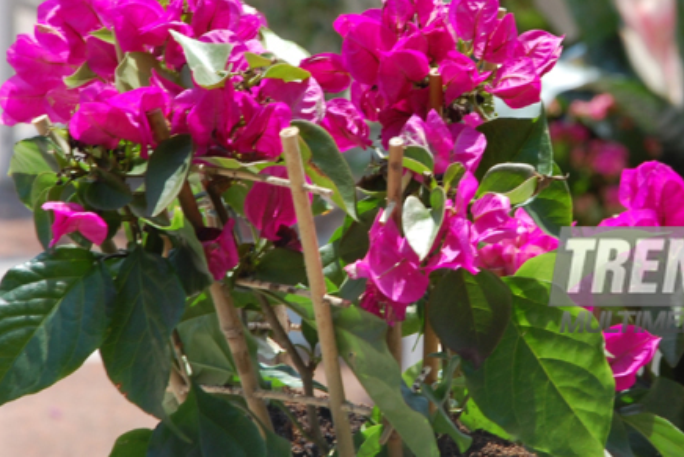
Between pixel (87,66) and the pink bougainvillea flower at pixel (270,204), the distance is 5 inches.
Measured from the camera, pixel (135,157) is 39 inches away.
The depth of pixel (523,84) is 40 inches.
